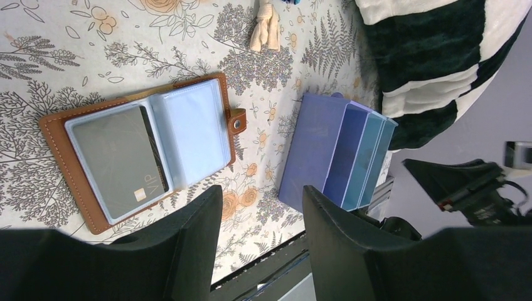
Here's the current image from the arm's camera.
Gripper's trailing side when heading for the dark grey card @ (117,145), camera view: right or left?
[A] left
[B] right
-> [B]
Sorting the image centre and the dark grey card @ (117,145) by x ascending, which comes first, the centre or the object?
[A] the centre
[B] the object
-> [B]
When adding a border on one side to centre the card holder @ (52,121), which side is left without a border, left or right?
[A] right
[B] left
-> [A]
